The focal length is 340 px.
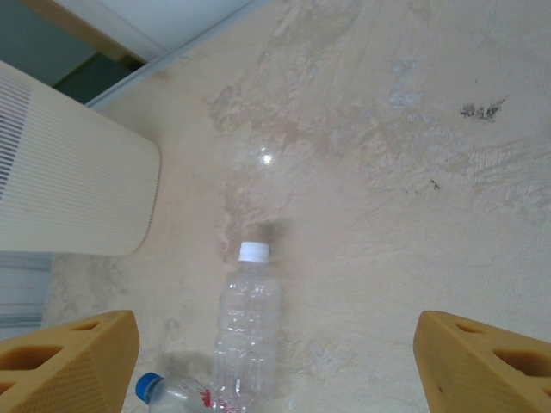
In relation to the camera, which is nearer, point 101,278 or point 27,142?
point 27,142

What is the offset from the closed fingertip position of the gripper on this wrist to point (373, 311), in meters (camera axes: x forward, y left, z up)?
(0.214, -0.090, -0.063)

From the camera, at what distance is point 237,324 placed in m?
0.33

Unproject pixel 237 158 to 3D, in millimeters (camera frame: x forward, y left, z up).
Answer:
(457, 49, 62)

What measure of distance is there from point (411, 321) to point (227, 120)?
13.74 inches

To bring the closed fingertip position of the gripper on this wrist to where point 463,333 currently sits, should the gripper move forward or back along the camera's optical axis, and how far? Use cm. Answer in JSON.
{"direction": "back", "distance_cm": 1.8}

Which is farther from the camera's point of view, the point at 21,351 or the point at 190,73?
the point at 190,73

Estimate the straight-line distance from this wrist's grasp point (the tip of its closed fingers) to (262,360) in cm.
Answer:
27.4

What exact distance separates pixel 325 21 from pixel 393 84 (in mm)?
141

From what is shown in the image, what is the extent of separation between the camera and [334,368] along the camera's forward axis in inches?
12.45

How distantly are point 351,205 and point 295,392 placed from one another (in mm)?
194

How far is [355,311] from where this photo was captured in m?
0.32

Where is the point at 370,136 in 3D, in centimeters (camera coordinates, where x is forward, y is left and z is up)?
(35.1, -10.1, 7.1)

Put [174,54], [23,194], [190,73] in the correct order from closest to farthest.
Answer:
[23,194] < [190,73] < [174,54]

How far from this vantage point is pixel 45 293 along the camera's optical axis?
2.437 feet

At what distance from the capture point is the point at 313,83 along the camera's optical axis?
1.349 ft

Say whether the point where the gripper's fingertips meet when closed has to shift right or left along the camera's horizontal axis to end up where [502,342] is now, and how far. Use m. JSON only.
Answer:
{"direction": "right", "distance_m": 0.049}

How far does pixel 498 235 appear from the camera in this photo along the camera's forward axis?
0.27m

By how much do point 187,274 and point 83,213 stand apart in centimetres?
15.8

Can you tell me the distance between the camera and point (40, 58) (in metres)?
2.96

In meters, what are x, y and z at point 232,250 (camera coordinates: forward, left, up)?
(0.423, 0.050, -0.058)

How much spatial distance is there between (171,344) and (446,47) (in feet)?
1.54

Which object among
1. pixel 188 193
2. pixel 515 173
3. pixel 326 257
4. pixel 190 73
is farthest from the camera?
pixel 190 73

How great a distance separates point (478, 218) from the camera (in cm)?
27.7

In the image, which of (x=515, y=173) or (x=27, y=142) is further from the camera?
(x=27, y=142)

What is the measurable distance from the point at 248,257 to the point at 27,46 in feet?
11.45

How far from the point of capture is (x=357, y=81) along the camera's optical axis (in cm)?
37.6
